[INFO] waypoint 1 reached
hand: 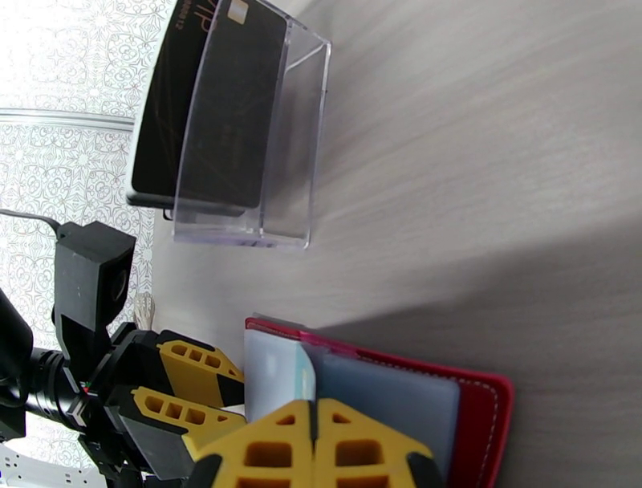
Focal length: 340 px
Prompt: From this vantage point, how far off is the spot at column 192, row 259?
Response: ~0.333 m.

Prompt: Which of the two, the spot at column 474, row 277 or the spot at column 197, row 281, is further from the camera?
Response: The spot at column 197, row 281.

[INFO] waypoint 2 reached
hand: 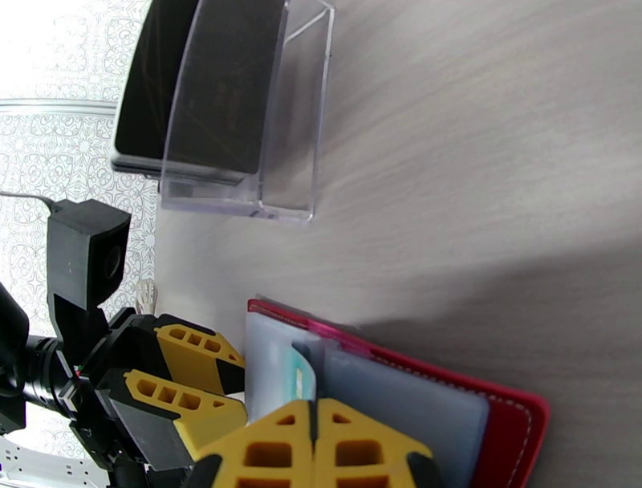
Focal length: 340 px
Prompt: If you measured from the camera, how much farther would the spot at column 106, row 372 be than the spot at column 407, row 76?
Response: ~0.050 m.

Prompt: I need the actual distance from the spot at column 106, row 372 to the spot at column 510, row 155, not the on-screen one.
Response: ~0.196 m.

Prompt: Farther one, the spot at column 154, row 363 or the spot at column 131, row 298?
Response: The spot at column 131, row 298.

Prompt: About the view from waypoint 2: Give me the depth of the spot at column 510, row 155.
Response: ~0.066 m.

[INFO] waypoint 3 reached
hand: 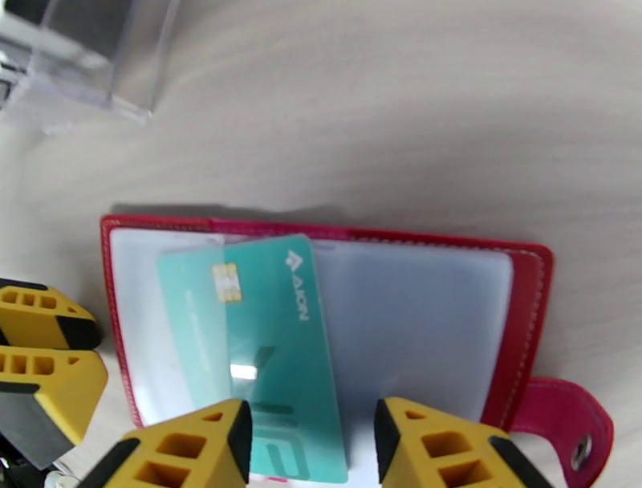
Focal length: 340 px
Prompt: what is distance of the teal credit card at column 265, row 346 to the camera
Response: ~0.094 m.

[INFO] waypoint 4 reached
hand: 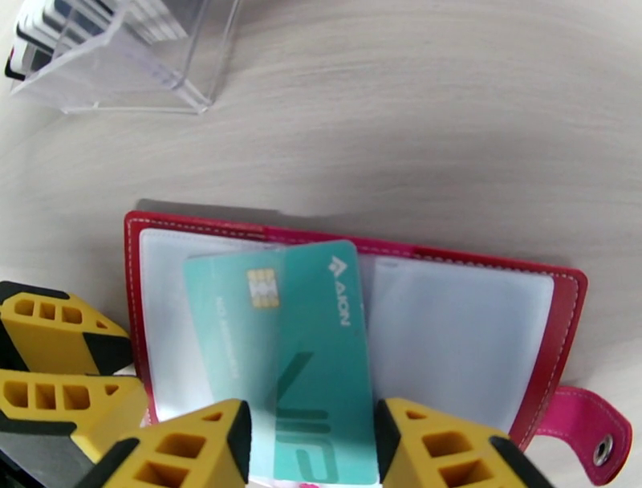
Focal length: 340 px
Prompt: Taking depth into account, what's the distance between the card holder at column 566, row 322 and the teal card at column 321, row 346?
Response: ~0.077 m.

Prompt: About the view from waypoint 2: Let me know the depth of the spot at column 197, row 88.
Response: ~0.088 m.

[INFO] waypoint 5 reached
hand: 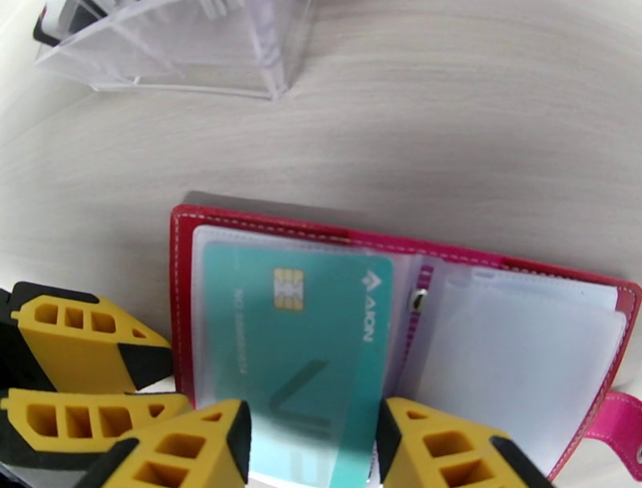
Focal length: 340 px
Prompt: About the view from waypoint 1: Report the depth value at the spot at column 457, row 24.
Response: ~0.084 m.

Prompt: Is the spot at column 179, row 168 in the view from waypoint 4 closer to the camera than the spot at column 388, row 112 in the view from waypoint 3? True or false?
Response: False.

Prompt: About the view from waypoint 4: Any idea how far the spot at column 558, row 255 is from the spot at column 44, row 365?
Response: ~0.190 m.

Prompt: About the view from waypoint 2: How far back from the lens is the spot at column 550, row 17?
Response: ~0.049 m.

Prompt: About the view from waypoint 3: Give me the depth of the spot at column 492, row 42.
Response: ~0.071 m.

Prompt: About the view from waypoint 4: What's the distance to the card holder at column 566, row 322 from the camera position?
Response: ~0.081 m.

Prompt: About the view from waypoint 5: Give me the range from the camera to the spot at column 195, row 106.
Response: ~0.098 m.

